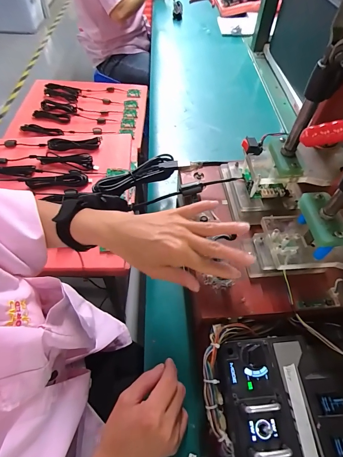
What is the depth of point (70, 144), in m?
0.754
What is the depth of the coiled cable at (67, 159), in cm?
73.5
